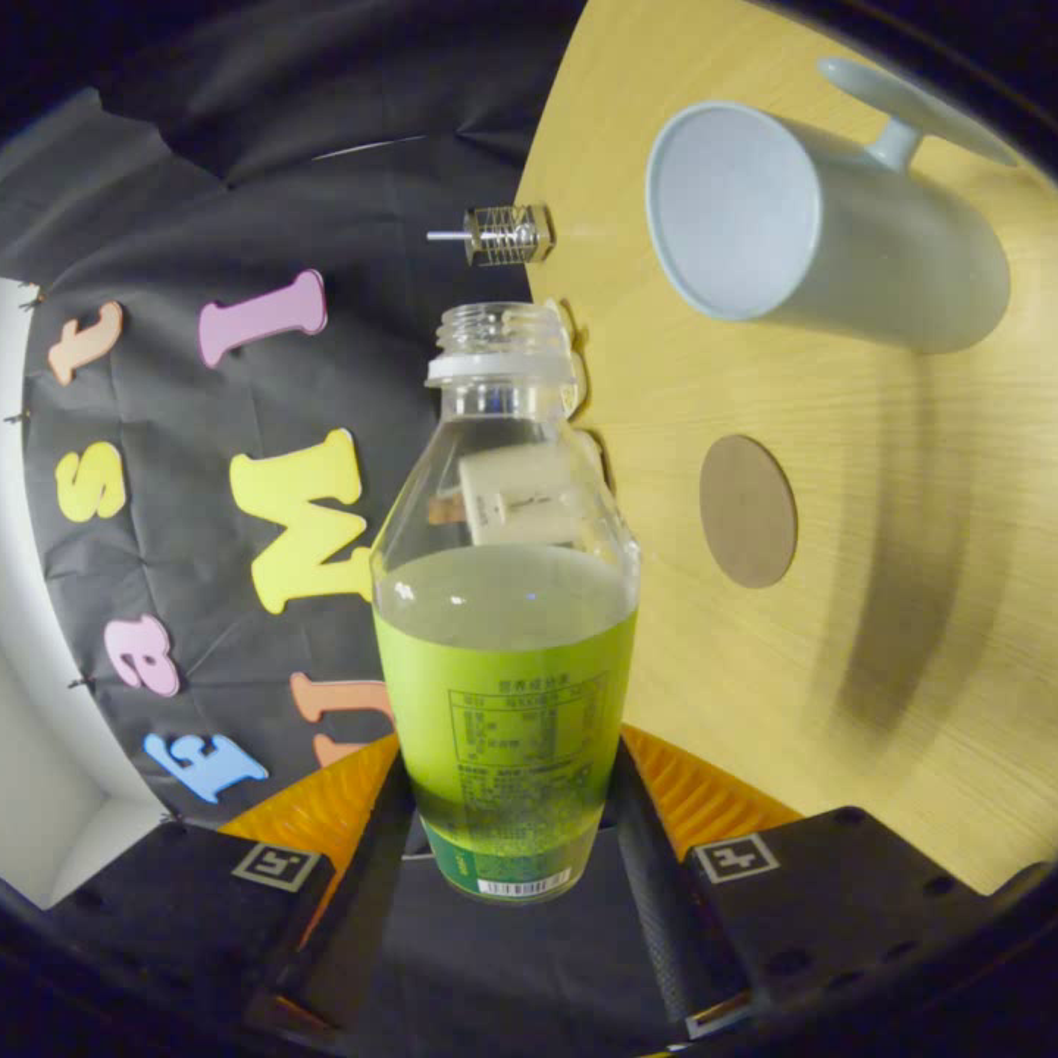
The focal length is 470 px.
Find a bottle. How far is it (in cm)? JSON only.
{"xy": [503, 556], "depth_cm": 9.2}
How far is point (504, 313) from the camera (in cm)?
9.7
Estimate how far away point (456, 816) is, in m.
0.104
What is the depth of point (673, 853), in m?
0.071
